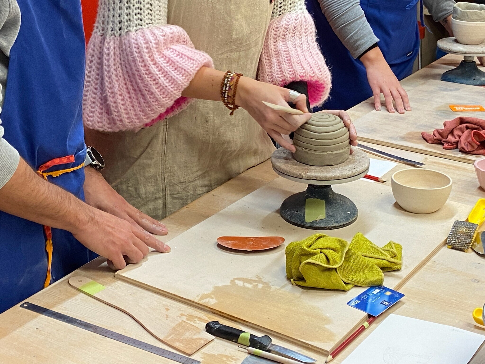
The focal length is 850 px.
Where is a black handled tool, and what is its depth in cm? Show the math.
Location: (238, 336)
Edge pixels: (205, 326), (269, 345)
Size in the image = √((269 - 205)² + (345 - 326)²) = 67 px
Physical size ≈ 12.3 cm
Depth = focal length · physical size / size in the image = 850 · 12.3 / 67 = 156.0 cm
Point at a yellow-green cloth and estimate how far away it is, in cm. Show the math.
Location: (340, 261)
Edge pixels: (286, 263), (400, 260)
Size in the image = √((400 - 286)² + (263 - 260)²) = 114 px
Physical size ≈ 23.1 cm
Depth = focal length · physical size / size in the image = 850 · 23.1 / 114 = 172.2 cm
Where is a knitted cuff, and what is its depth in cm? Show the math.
Location: (138, 77)
Edge pixels: (83, 109), (192, 45)
Size in the image = √((192 - 83)² + (109 - 45)²) = 126 px
Physical size ≈ 29.7 cm
Depth = focal length · physical size / size in the image = 850 · 29.7 / 126 = 200.4 cm
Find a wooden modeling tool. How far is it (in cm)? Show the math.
Location: (147, 317)
Edge pixels: (71, 277), (203, 345)
Size in the image = √((203 - 71)² + (345 - 277)²) = 148 px
Physical size ≈ 28.4 cm
Depth = focal length · physical size / size in the image = 850 · 28.4 / 148 = 163.1 cm
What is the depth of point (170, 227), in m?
1.989
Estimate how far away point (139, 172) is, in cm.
222.7
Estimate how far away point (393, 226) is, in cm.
194.8
